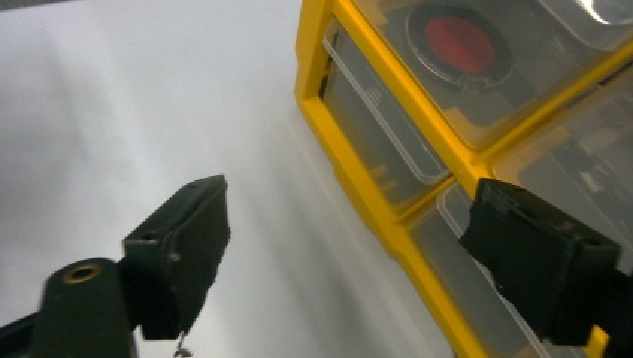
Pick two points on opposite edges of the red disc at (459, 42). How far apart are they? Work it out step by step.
Physical size ≈ 2.0 cm
Edges: (442, 60), (477, 25)
Size in pixels = √((477 − 442)² + (60 − 25)²) = 49 px
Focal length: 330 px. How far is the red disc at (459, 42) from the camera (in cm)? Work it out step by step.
Distance from the camera = focal length × physical size / size in pixels = 330 × 2.0 / 49 = 13.5 cm
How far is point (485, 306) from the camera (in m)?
0.182
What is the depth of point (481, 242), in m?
0.087
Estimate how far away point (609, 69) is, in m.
0.093
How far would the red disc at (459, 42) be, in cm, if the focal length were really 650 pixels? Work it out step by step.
Distance from the camera = focal length × physical size / size in pixels = 650 × 2.0 / 49 = 26.5 cm
